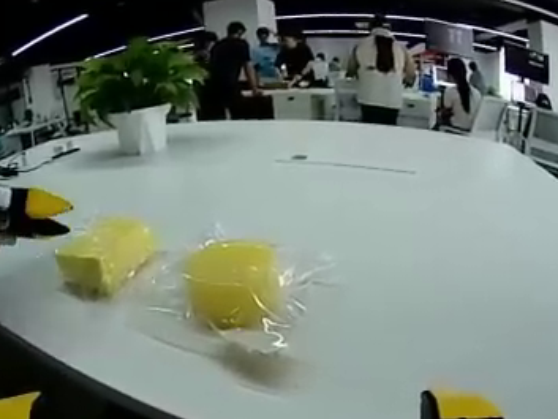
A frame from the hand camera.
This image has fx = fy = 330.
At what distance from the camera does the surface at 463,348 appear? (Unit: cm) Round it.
Somewhere near 21cm.
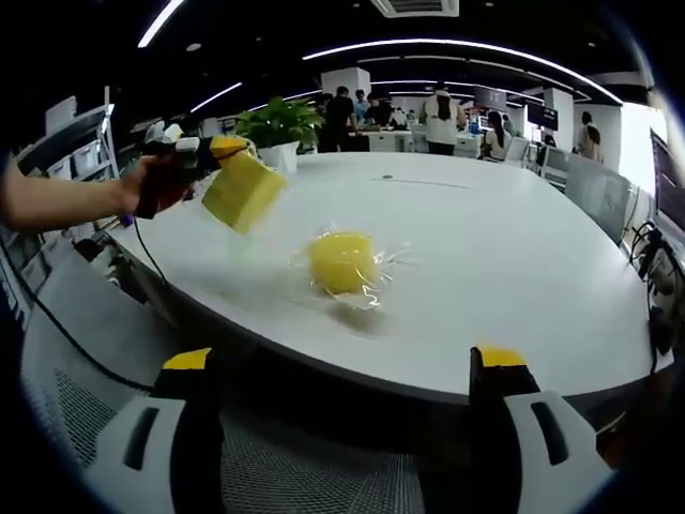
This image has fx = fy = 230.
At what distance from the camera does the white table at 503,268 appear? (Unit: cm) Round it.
Somewhere near 25cm.
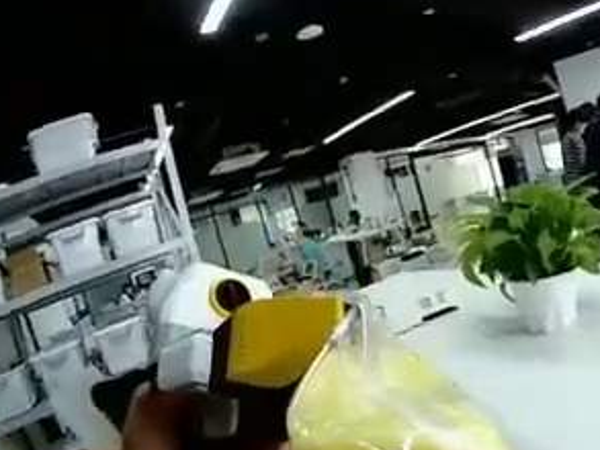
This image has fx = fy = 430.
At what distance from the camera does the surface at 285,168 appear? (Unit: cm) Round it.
Somewhere near 626cm.
